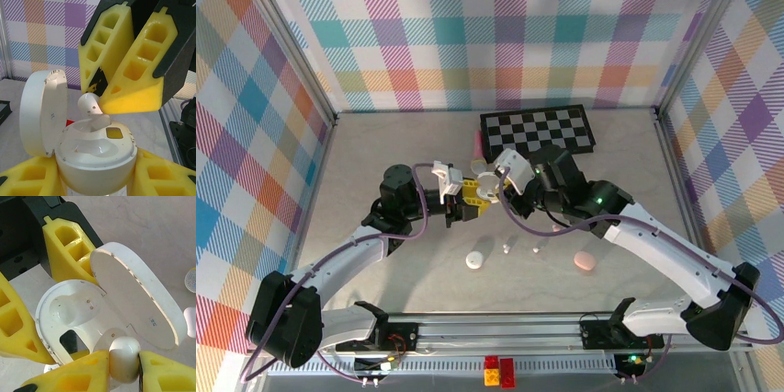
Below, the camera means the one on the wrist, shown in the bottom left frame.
| depth to the white earbud at (124, 360) | 8.8 centimetres |
| deeper object, the spot at pixel (61, 236) vs the spot at pixel (176, 382) | the spot at pixel (61, 236) |
| more distant of the spot at pixel (120, 317) / the spot at pixel (188, 368) | the spot at pixel (120, 317) |
| the spot at pixel (57, 312) range from camera | 10.5 centimetres |
| the white earbud at (124, 360) distance from the spot at pixel (188, 368) | 2.7 centimetres |
| distance camera to the spot at pixel (24, 314) | 10.4 centimetres |
| Euclidean the spot at pixel (120, 317)–the spot at pixel (57, 312) | 3.2 centimetres |
| the spot at pixel (120, 305) z-depth | 11.3 centimetres |
